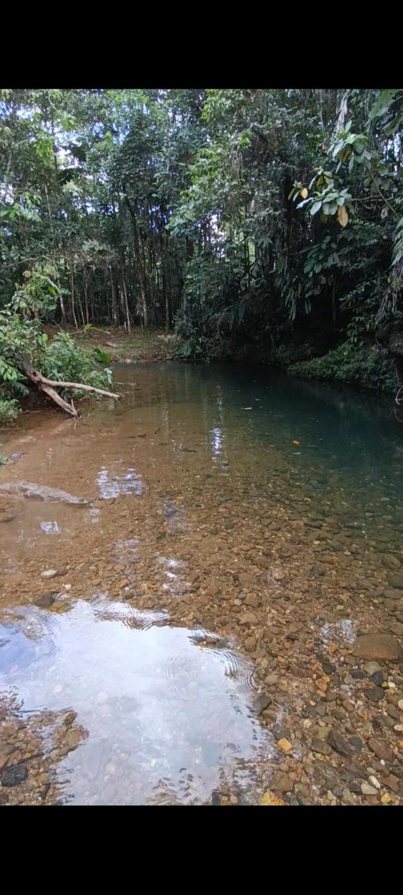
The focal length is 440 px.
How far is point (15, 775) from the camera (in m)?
1.788
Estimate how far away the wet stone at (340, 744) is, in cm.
194.0
